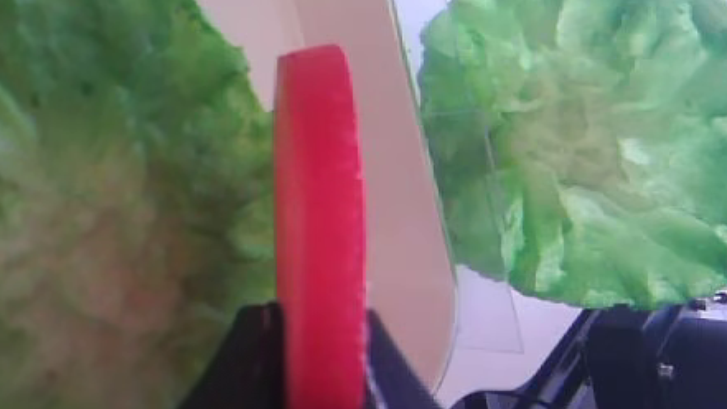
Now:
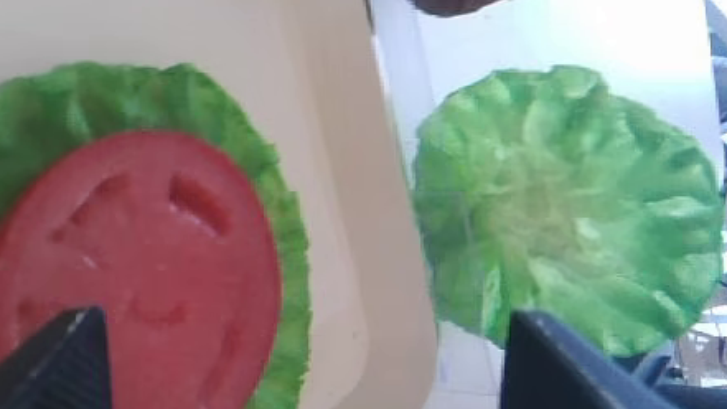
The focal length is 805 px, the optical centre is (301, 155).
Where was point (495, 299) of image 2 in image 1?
[516, 236]
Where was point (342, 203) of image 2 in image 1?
hidden
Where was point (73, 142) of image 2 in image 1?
out of view
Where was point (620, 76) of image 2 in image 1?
out of view
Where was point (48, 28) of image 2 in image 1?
out of view
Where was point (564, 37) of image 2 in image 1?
out of view
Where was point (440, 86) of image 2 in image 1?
out of view
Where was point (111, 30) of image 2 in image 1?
out of view
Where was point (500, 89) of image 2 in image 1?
out of view
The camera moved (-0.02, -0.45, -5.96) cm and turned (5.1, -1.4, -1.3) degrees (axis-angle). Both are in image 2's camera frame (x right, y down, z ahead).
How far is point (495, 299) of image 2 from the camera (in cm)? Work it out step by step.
Match in image 1: (516, 236)
Lens distortion: small
Without the rotation = (516, 236) rotated by (-5.1, 1.4, 1.3) degrees = (538, 315)
Parallax in x = 538 - 495 = 43 px
Pixels from centre = 538 - 301 = 237 px
Depth = (focal length × move right - pixels from centre × move ahead) / parallax = (805 × (-0.02) - 237 × (-5.96)) / 43 = (-16.1 - (-1412.52)) / 43 = 1396.42 / 43 = 32.5 cm
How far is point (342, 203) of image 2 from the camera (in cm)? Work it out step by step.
Match in image 1: hidden, so can't triangulate
Depth ≈ 28.4 cm
